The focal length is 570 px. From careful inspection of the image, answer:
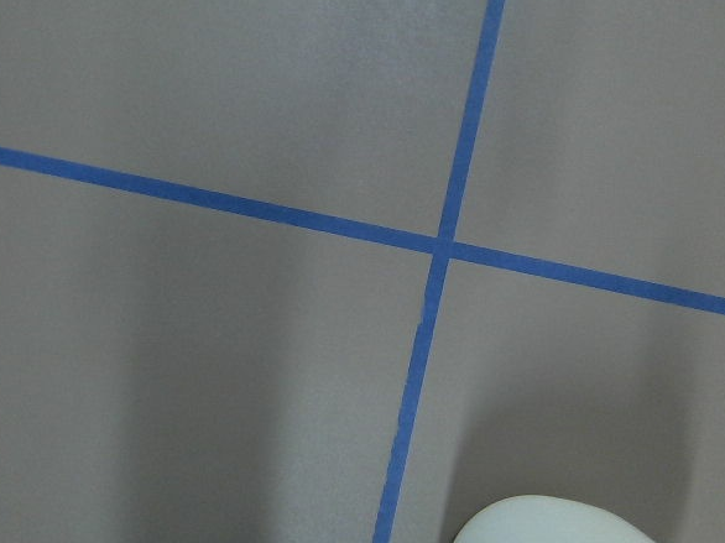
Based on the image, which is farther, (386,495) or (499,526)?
(386,495)

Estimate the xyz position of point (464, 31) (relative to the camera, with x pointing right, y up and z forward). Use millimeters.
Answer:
(59, 139, 333)

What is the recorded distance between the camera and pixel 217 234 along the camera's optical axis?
1.085ft

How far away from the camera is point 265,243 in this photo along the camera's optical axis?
33.2 cm

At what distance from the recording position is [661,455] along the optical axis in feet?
1.125

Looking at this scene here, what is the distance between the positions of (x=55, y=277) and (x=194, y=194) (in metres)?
0.094

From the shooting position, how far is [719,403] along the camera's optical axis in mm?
344

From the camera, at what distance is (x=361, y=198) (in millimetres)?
333

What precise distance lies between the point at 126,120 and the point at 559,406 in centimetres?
30.3

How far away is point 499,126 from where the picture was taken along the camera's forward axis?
13.18 inches

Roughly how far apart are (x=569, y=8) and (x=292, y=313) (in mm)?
241

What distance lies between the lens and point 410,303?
1.101 feet

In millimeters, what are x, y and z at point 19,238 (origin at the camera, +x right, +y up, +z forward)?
(-197, 19, 327)

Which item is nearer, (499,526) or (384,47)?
(499,526)

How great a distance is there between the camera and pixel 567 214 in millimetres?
337

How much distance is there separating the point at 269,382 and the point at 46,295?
138 mm

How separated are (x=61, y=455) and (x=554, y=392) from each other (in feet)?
0.956

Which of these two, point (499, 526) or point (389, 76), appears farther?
point (389, 76)

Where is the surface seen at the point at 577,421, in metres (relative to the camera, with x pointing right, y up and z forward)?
(0.128, -0.089, 0.341)

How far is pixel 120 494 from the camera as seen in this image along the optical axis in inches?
13.08

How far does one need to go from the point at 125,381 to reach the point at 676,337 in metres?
0.325
